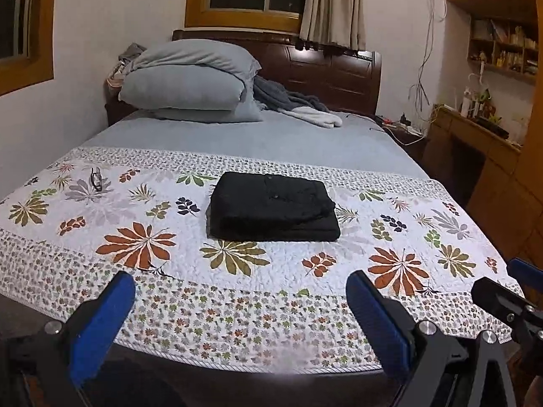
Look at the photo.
Give an estimate of the overall length of the object at 273,206. Use a full sentence.
Judging from the image, the object at 273,206 is about 32.4 cm long.
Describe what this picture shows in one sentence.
Robot gripper arms reach toward a bed with a leaf-patterned cover, a folded black cloth item in the middle, and grey pillows near a dark wooden headboard.
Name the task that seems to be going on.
Folding a black cloth item.
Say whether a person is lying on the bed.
No, nobody is on it.
